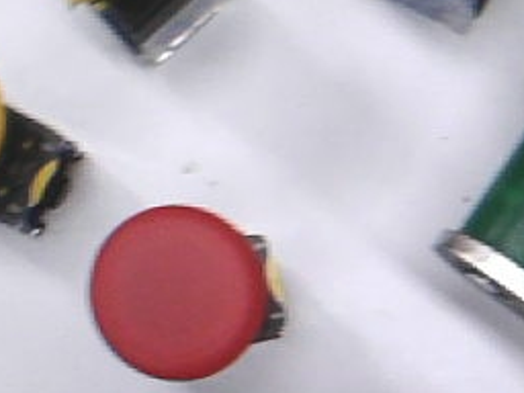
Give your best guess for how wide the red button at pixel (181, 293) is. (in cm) It's about 3.8 cm across.
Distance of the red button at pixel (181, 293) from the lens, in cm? The camera is 21.6 cm from the red button at pixel (181, 293).
